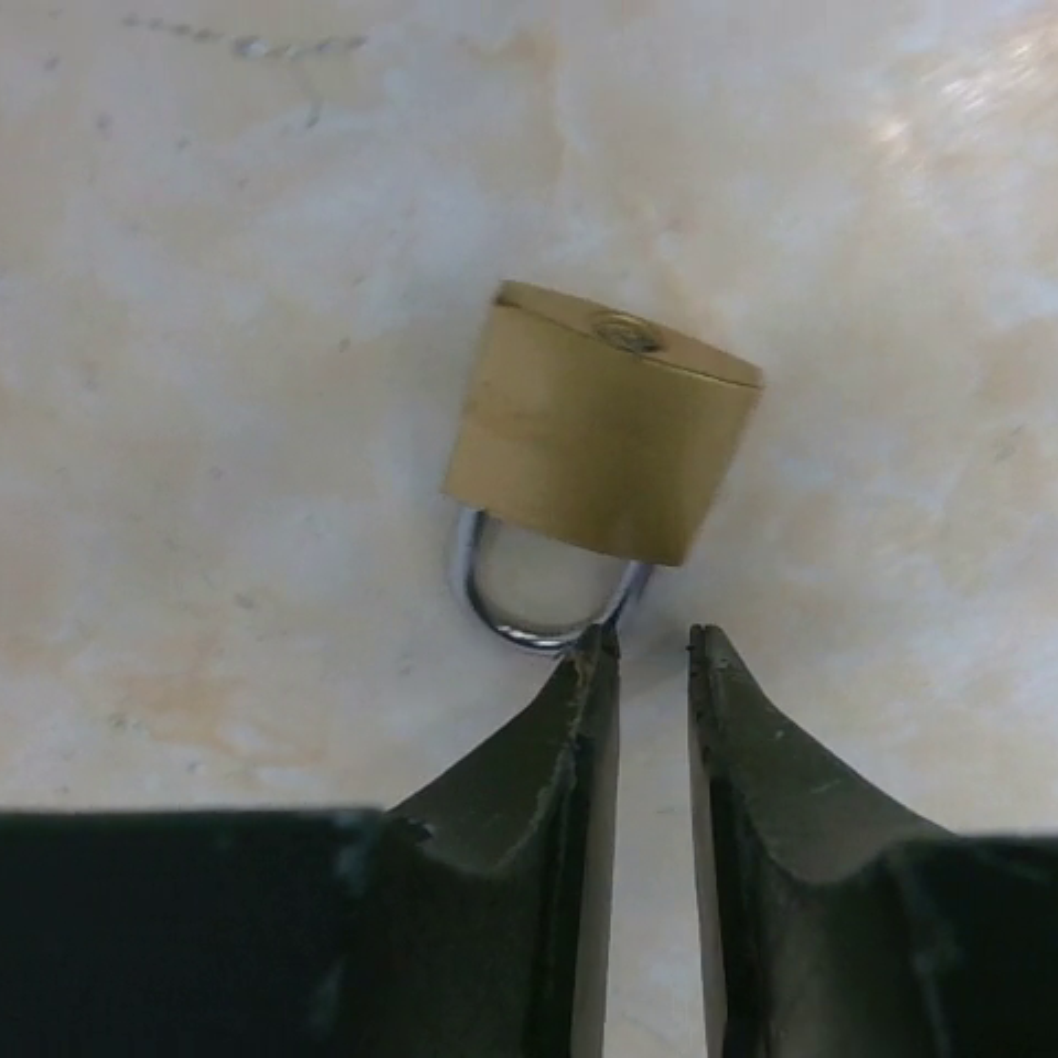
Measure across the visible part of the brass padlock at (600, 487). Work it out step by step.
True size ≈ 3.6 cm
Opposite edges: (458, 440), (702, 522)
Size in pixels = √((702 - 458)² + (522 - 440)²) = 257 px
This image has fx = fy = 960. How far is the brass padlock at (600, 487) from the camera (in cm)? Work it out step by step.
Depth = focal length · true size / size in pixels = 960 · 3.6 / 257 = 13.4 cm
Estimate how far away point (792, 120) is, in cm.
12.2
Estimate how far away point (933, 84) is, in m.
0.119
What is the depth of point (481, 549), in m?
0.151
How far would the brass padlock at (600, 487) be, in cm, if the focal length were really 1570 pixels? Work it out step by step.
Depth = focal length · true size / size in pixels = 1570 · 3.6 / 257 = 22.0 cm
